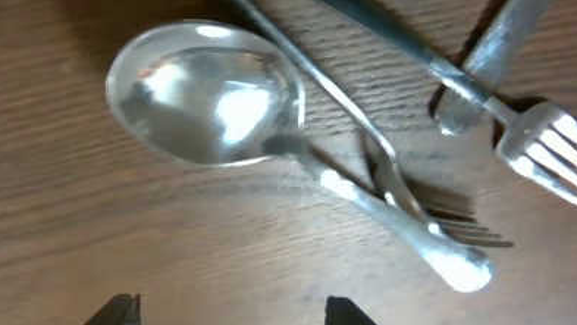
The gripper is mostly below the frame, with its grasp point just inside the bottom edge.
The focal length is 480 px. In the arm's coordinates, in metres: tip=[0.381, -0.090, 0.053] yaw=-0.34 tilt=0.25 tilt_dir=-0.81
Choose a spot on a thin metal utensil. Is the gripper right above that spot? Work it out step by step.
Thin metal utensil: at (492, 56)
Spot straight below the gripper: (182, 157)
Error right in the image ≈ 0.098 m
Error up in the image ≈ 0.026 m
Image right, in the arm's axes = (cos(yaw), sin(yaw)) = (cos(-0.34), sin(-0.34)) = (0.943, -0.333)
Image up, in the arm's axes = (-sin(yaw), cos(yaw)) = (0.333, 0.943)
Move = error right × image right + error up × image up = 0.098 × (0.943, -0.333) + 0.026 × (0.333, 0.943) = (0.101, -0.008) m
Target = tip + move = (0.381, -0.090) + (0.101, -0.008) = (0.482, -0.098) m
Length of the move = √(0.101² + (-0.008)²) = 0.101 m
Lined up (within 0.02 m)? 0.101 ≥ 0.02, so no
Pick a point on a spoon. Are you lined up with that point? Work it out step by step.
Spoon: at (176, 74)
Spot straight below the gripper: (182, 157)
Error right in the image ≈ -0.001 m
Error up in the image ≈ 0.030 m
Image right, in the arm's axes = (cos(yaw), sin(yaw)) = (cos(-0.34), sin(-0.34)) = (0.943, -0.333)
Image up, in the arm's axes = (-sin(yaw), cos(yaw)) = (0.333, 0.943)
Move = error right × image right + error up × image up = -0.001 × (0.943, -0.333) + 0.030 × (0.333, 0.943) = (0.009, 0.029) m
Target = tip + move = (0.381, -0.090) + (0.009, 0.029) = (0.390, -0.061) m
Length of the move = √(0.009² + 0.029²) = 0.030 m
Lined up (within 0.02 m)? 0.030 ≥ 0.02, so no
